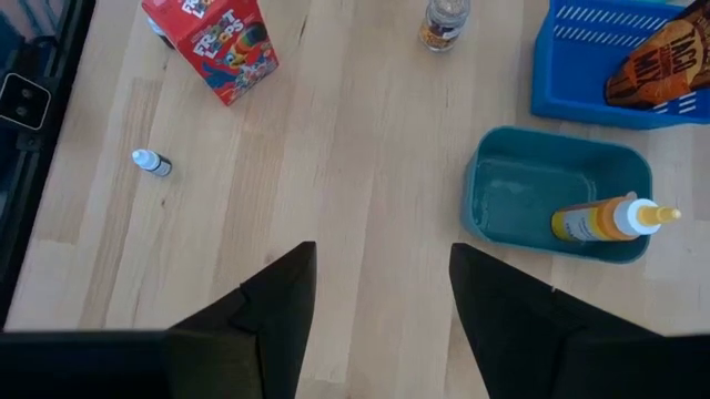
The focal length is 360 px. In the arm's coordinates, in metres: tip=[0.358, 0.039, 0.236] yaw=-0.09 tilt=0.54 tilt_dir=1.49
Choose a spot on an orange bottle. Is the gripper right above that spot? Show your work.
Orange bottle: at (605, 223)
Spot straight below the gripper: (365, 262)
Error right in the image ≈ 0.190 m
Error up in the image ≈ 0.031 m
Image right, in the arm's axes = (cos(yaw), sin(yaw)) = (cos(-0.09), sin(-0.09)) = (0.996, -0.090)
Image up, in the arm's axes = (-sin(yaw), cos(yaw)) = (0.090, 0.996)
Move = error right · image right + error up · image up = 0.190 · (0.996, -0.090) + 0.031 · (0.090, 0.996) = (0.192, 0.014) m
Goal = tip + move = (0.358, 0.039) + (0.192, 0.014) = (0.550, 0.053) m
Distance to move = √(0.192² + 0.014²) = 0.193 m
Lined up (within 0.02 m)? 0.193 ≥ 0.02, so no
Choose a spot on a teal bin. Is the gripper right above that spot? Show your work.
Teal bin: at (521, 183)
Spot straight below the gripper: (365, 262)
Error right in the image ≈ 0.159 m
Error up in the image ≈ 0.081 m
Image right, in the arm's axes = (cos(yaw), sin(yaw)) = (cos(-0.09), sin(-0.09)) = (0.996, -0.090)
Image up, in the arm's axes = (-sin(yaw), cos(yaw)) = (0.090, 0.996)
Move = error right · image right + error up · image up = 0.159 · (0.996, -0.090) + 0.081 · (0.090, 0.996) = (0.166, 0.066) m
Goal = tip + move = (0.358, 0.039) + (0.166, 0.066) = (0.524, 0.105) m
Distance to move = √(0.166² + 0.066²) = 0.179 m
Lined up (within 0.02 m)? 0.179 ≥ 0.02, so no
